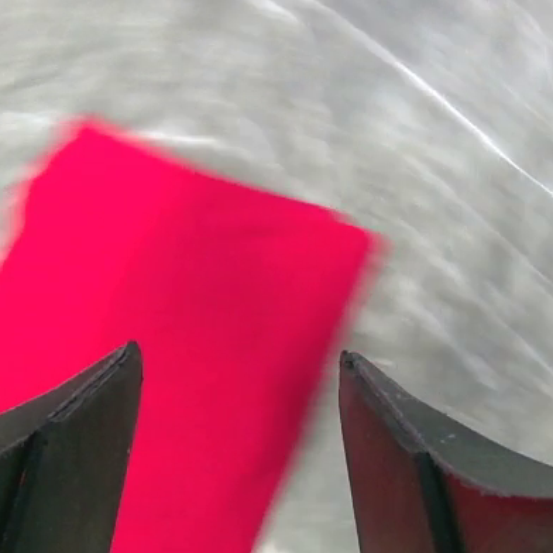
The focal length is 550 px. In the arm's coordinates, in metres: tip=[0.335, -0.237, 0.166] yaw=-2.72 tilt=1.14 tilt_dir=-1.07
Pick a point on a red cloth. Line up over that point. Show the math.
Red cloth: pixel (229, 278)
Spot straight below the gripper: (302, 402)
Error right in the image ≈ -0.041 m
Error up in the image ≈ 0.070 m
Image right, in the arm's axes = (cos(yaw), sin(yaw)) = (cos(-2.72), sin(-2.72)) = (-0.912, -0.409)
Image up, in the arm's axes = (-sin(yaw), cos(yaw)) = (0.409, -0.912)
Move = error right × image right + error up × image up = -0.041 × (-0.912, -0.409) + 0.070 × (0.409, -0.912) = (0.066, -0.047) m
New position = tip + move = (0.335, -0.237) + (0.066, -0.047) = (0.401, -0.284) m
Length of the move = √(0.066² + (-0.047)²) = 0.081 m
Lined up to begin with (within 0.02 m)? 0.081 ≥ 0.02, so no
